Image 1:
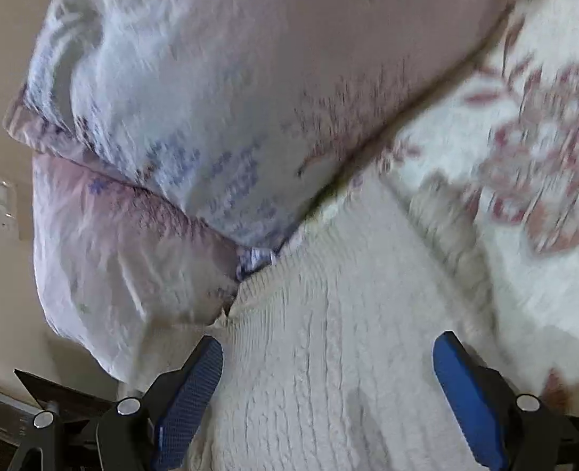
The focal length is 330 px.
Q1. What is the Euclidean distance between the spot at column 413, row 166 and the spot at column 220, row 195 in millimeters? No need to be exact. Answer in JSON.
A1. {"estimate_mm": 175}

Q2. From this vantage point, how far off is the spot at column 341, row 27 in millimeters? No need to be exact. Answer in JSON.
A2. {"estimate_mm": 184}

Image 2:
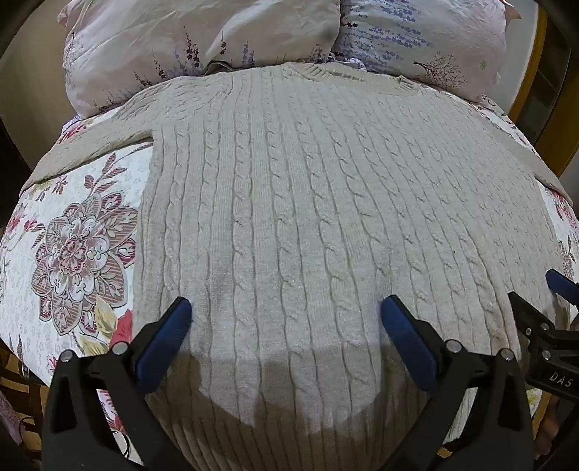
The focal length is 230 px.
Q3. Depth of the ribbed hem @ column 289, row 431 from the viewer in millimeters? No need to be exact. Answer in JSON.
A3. {"estimate_mm": 80}

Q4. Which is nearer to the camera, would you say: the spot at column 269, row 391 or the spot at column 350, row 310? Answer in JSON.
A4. {"estimate": "spot at column 269, row 391"}

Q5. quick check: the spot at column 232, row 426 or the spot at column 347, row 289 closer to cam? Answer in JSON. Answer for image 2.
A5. {"estimate": "spot at column 232, row 426"}

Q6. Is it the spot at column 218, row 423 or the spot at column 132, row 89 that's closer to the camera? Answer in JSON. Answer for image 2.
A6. {"estimate": "spot at column 218, row 423"}

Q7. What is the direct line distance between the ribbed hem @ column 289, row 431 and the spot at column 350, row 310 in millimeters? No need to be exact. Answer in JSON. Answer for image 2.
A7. {"estimate_mm": 72}

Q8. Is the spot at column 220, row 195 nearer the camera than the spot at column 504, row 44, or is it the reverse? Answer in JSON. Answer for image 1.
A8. {"estimate": "spot at column 504, row 44"}

